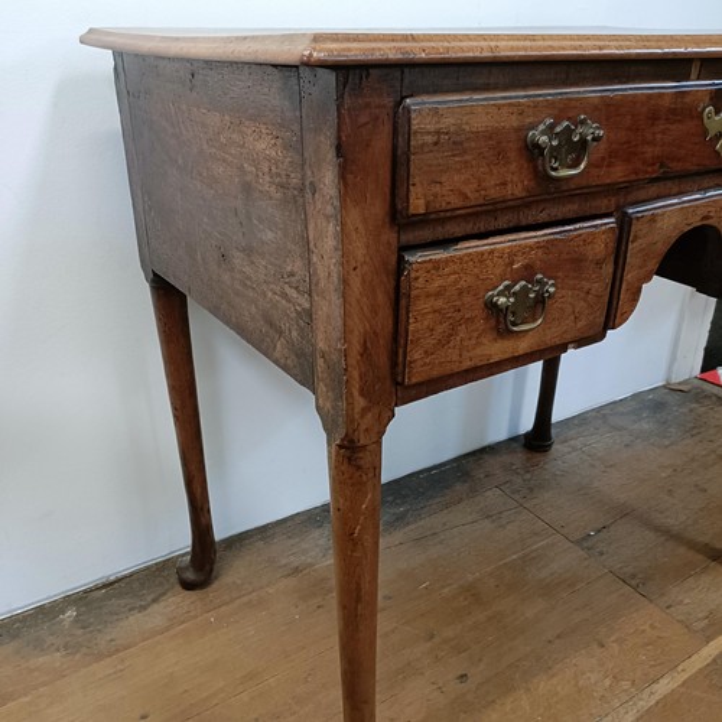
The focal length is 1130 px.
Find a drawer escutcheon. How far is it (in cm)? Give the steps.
Pixel: (565, 145)
Edge pixels: (532, 152), (602, 133)
Span in pixels = √((602 - 532)² + (152 - 133)²) = 73 px
Physical span ≈ 7.4 cm
Distance from the camera = focal length × physical span / span in pixels = 1130 × 7.4 / 73 = 114.5 cm
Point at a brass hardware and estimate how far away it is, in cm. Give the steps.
Pixel: (522, 302)
Edge pixels: (490, 309), (555, 289)
Span in pixels = √((555 - 490)² + (309 - 289)²) = 68 px
Physical span ≈ 7.1 cm
Distance from the camera = focal length × physical span / span in pixels = 1130 × 7.1 / 68 = 118.0 cm
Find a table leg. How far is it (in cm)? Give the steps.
Pixel: (186, 429)
Edge pixels: (166, 282), (204, 585)
Span in pixels = √((204 - 166)² + (585 - 282)²) = 305 px
Physical span ≈ 45.2 cm
Distance from the camera = focal length × physical span / span in pixels = 1130 × 45.2 / 305 = 167.5 cm
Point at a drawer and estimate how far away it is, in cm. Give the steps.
Pixel: (475, 289)
Edge pixels: (400, 332), (614, 254)
Span in pixels = √((614 - 400)² + (332 - 254)²) = 228 px
Physical span ≈ 23.4 cm
Distance from the camera = focal length × physical span / span in pixels = 1130 × 23.4 / 228 = 116.0 cm
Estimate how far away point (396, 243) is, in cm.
108.0
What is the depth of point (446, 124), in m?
1.055
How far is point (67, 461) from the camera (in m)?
1.723
